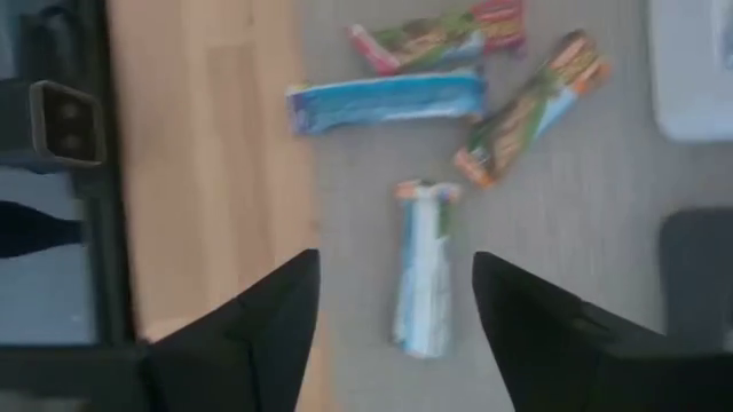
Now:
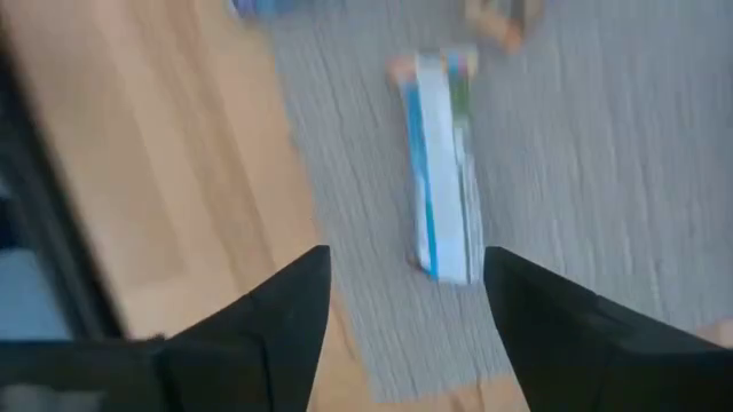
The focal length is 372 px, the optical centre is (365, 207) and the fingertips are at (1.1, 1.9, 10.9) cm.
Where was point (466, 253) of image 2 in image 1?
[434, 334]
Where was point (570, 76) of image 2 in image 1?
[526, 216]
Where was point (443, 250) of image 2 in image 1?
[417, 327]
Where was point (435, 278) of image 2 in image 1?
[408, 348]
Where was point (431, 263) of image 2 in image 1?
[406, 337]
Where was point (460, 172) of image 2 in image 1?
[438, 272]
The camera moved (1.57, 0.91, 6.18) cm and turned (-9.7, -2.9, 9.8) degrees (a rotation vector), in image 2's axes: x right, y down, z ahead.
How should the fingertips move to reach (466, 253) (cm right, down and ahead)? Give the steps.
Same point in image 1: (434, 334)
Lens distortion: small
Corrected for the turn = (434, 334) rotated by (9.7, 2.9, -9.8) degrees = (465, 254)
Shift in x = 465 − 466 = -1 px, too small to triangulate
Depth ≈ 17.4 cm
Right of the camera = (x − centre x) × depth / focal length = (466 − 365) × 17.4 / 372 = 4.7 cm
Down from the camera = (y − centre y) × depth / focal length = (253 − 207) × 17.4 / 372 = 2.2 cm
From the fingertips = (right, down, depth) − fingertips = (4.7, 2.2, 17.4) − (1.1, 1.9, 10.9) = (3.6, 0.3, 6.5) cm
Between the fingers? no
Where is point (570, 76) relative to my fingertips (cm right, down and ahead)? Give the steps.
Same point in image 1: (526, 216)
Lens distortion: small
Corrected for the turn = (526, 216) rotated by (9.7, 2.9, -9.8) degrees = (545, 122)
Shift in y = 122 − 76 = 46 px
Pixels from centre = 122 − 207 = -85 px
Depth = (focal length × move down − pixels from centre × move ahead) / shift = (372 × 0.91 − (-85) × 6.18) / 46 = (338.52 − (-525.3)) / 46 = 863.82 / 46 = 18.8 cm
Right of the camera ≈ 10.5 cm
Down from the camera ≈ -6.7 cm
From the fingertips = (right, down, depth) − fingertips = (10.5, -6.7, 18.8) − (1.1, 1.9, 10.9) = (9.4, -8.6, 7.9) cm
Between the fingers? no
